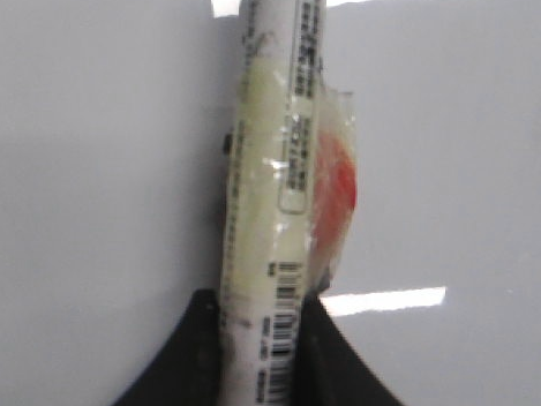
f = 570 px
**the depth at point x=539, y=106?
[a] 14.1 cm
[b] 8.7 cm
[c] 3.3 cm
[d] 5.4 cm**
a

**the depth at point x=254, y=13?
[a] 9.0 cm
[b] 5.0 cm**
a

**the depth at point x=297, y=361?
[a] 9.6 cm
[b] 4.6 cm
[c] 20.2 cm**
a

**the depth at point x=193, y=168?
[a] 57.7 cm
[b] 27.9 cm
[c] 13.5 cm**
c

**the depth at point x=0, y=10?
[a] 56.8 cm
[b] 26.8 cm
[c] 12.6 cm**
c

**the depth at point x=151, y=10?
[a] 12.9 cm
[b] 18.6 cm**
a

